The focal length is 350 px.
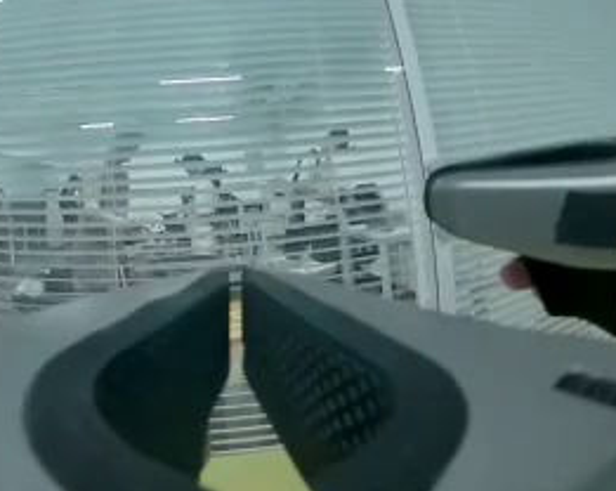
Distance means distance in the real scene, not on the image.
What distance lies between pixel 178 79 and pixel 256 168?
20.0 cm

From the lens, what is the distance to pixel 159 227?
1.779 feet

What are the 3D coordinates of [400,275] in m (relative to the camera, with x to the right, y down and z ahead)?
(0.156, 0.053, 0.646)

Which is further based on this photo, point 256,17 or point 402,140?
point 402,140

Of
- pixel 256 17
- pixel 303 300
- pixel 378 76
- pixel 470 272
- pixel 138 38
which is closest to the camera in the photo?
pixel 303 300

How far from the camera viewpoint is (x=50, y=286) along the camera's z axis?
1.692ft

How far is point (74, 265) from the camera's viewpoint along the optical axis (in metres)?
0.520

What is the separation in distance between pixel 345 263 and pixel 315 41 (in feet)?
1.270

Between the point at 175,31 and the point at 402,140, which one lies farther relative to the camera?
the point at 402,140

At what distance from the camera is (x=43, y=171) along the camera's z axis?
18.84 inches

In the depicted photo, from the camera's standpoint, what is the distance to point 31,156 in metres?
0.469

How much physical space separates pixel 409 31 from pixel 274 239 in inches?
18.00

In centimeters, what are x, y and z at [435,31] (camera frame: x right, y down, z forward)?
(27.3, -39.6, 61.5)

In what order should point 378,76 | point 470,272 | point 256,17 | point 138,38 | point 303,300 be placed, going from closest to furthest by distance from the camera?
1. point 303,300
2. point 138,38
3. point 256,17
4. point 378,76
5. point 470,272

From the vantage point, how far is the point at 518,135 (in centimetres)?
68.5

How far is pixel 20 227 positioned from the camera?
485 millimetres

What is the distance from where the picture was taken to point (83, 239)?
0.516 metres

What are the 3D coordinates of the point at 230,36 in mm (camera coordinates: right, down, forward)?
(-125, -348, 520)

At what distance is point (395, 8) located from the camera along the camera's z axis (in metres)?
0.580

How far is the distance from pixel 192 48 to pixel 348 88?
28.4 centimetres

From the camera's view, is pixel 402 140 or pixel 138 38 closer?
pixel 138 38

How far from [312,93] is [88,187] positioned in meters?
0.409

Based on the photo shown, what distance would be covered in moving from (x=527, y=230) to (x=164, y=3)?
2.065ft
